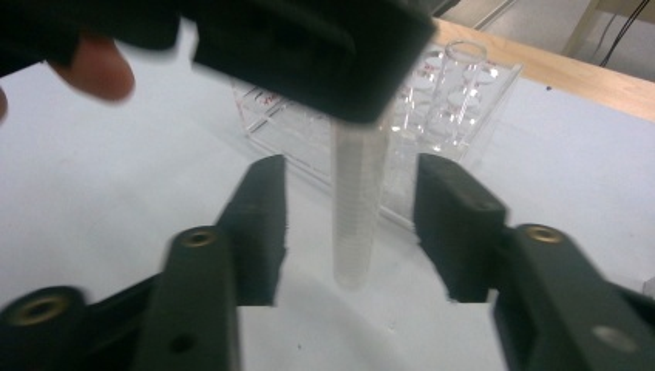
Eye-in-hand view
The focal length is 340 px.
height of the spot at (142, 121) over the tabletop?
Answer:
0 mm
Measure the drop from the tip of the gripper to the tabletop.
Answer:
82 mm
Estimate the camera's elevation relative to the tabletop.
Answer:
174 mm
